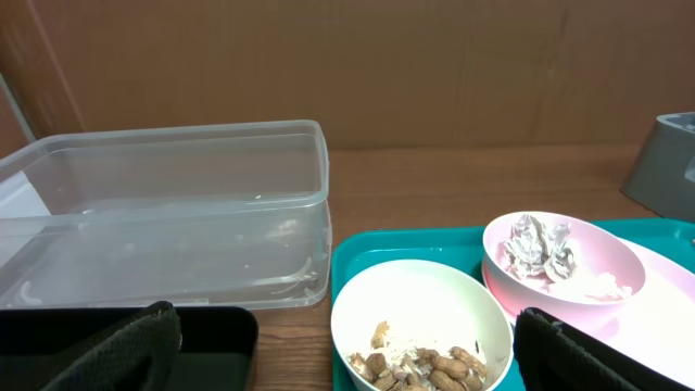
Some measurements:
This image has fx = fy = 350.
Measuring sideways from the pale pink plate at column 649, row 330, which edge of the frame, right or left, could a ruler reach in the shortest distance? right
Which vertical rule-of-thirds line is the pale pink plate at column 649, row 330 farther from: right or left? left
